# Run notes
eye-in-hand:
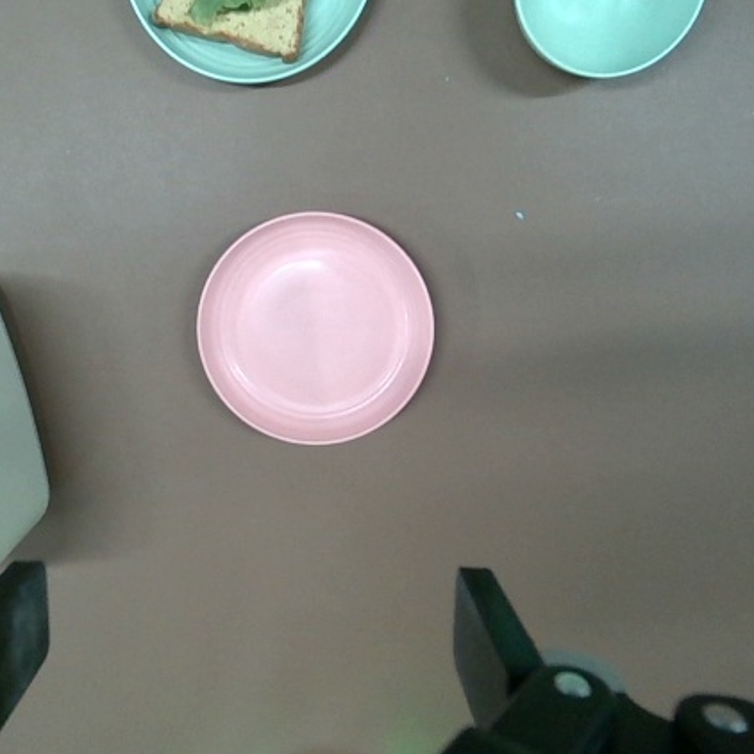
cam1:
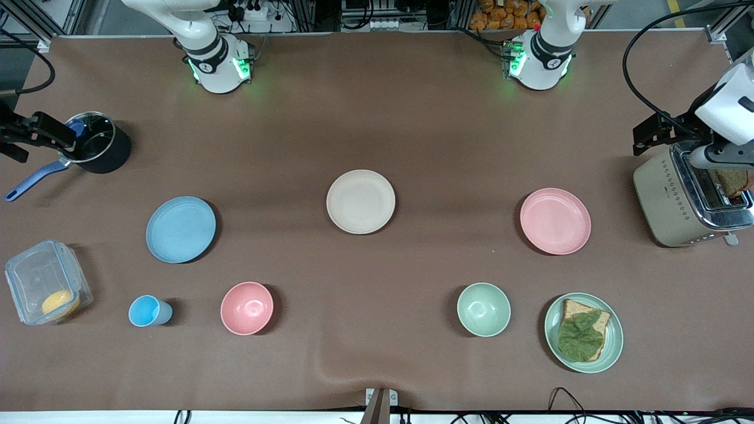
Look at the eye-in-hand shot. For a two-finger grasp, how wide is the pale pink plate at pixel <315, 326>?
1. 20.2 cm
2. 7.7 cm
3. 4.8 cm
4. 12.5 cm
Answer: 1.
